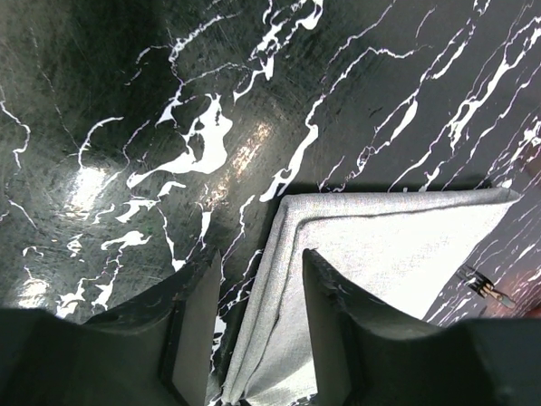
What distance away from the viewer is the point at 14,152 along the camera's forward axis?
134 millimetres

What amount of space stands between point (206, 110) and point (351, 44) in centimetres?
8.0

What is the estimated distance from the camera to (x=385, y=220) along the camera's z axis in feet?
0.840

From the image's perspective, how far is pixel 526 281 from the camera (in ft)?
1.790

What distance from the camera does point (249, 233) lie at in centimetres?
21.6

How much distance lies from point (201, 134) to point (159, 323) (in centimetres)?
11.3

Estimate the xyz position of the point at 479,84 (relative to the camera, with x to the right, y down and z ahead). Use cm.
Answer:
(14.1, -8.0, 23.8)

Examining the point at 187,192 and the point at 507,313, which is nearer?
the point at 187,192

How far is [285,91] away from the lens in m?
0.174

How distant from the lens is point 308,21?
0.160m

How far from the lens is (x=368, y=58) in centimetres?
18.6

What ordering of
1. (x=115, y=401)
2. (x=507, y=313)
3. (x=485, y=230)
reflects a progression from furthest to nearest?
(x=507, y=313)
(x=485, y=230)
(x=115, y=401)

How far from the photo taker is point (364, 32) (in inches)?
6.94

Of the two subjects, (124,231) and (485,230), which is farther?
(485,230)

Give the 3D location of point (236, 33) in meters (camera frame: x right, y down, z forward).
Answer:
(-0.014, -0.071, 0.149)

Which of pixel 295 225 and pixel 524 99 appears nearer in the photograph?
pixel 295 225

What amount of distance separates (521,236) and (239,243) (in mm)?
390

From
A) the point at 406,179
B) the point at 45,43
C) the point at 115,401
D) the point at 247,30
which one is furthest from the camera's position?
the point at 406,179

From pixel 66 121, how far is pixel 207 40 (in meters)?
0.065

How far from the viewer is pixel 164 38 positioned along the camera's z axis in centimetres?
13.7

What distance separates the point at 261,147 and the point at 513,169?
268 millimetres

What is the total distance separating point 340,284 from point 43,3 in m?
0.131

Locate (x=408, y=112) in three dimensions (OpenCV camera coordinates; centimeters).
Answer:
(8.6, -5.6, 22.1)
